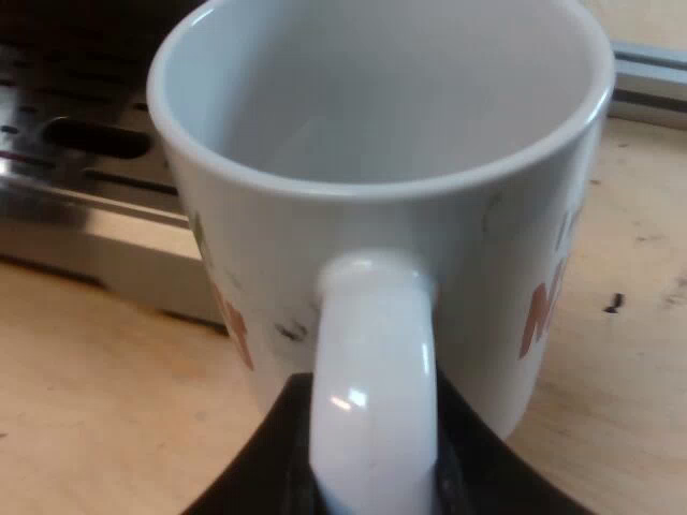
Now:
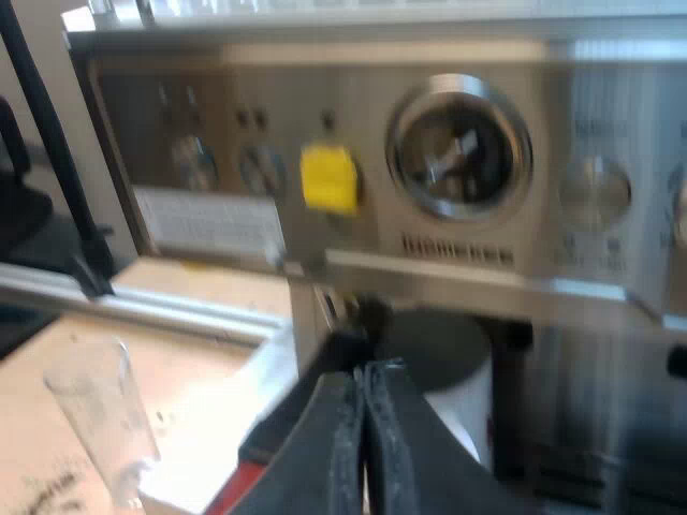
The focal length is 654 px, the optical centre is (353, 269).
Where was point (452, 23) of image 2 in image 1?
out of view
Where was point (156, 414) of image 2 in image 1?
out of view
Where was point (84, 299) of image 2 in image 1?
out of view
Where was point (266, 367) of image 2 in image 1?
out of view
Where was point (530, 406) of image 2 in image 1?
out of view
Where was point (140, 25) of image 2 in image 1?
out of view
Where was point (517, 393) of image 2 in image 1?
out of view
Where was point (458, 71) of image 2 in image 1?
out of view
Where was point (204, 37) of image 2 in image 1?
out of view
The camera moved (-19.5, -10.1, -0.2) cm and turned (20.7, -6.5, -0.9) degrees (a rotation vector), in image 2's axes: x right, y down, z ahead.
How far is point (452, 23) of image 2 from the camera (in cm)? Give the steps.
In image 1: out of view, so can't triangulate
Depth ≈ 19.3 cm
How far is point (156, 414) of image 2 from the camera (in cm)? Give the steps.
In image 1: out of view, so can't triangulate
Depth ≈ 55.8 cm
